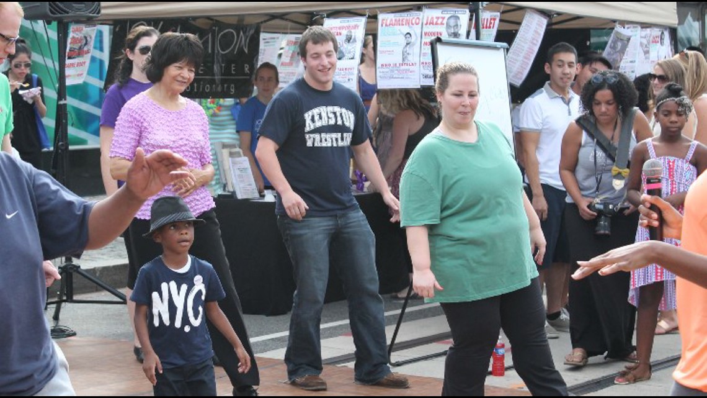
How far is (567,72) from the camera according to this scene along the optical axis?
57.0 ft

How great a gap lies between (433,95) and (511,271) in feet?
27.2

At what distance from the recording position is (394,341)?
15.3 metres

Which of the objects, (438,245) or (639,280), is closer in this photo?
(438,245)

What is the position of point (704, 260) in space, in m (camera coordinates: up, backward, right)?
(-0.18, -6.70, 1.03)

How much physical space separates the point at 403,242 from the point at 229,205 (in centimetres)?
181

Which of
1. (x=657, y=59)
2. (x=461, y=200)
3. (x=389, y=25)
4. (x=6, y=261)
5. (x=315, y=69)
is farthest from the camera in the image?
(x=657, y=59)

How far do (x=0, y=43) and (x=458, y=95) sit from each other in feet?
8.29

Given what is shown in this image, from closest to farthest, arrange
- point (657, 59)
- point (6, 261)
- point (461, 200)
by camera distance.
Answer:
1. point (6, 261)
2. point (461, 200)
3. point (657, 59)

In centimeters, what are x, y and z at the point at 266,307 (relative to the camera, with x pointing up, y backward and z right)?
(-85, -1792, -68)

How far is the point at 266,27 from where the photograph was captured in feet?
71.4

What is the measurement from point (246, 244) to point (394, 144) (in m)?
1.46

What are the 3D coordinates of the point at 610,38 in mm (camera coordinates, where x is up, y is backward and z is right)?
(1527, -21734, 2443)

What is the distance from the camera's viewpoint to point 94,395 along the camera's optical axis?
499 inches

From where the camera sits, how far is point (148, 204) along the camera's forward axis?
12539 mm

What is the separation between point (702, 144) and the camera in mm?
15578

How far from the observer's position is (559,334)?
16.8 meters

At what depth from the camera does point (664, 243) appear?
6699 millimetres

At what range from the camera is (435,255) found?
10586 millimetres

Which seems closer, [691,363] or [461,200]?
[691,363]

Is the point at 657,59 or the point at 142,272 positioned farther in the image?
the point at 657,59

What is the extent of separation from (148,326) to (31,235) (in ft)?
14.9

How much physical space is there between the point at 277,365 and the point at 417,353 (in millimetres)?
1278
